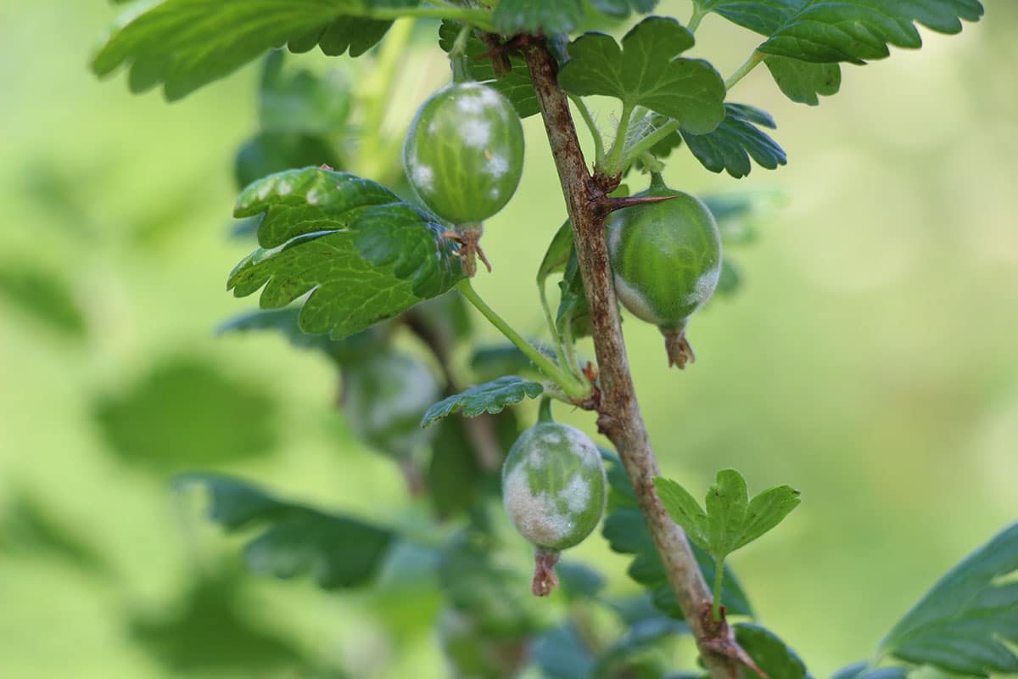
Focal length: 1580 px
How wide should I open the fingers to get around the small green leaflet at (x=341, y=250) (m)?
About 0.019 meters, judging by the image.
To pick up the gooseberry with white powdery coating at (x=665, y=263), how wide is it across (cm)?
It's about 1.3 centimeters across.
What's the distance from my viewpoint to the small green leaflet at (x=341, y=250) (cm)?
It's about 19.2 centimeters away.
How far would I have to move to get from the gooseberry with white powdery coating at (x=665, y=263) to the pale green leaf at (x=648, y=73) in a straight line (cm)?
Estimated: 2.3 centimeters.
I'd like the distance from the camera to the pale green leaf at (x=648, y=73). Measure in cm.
Roughly 18.1 centimeters from the viewpoint.
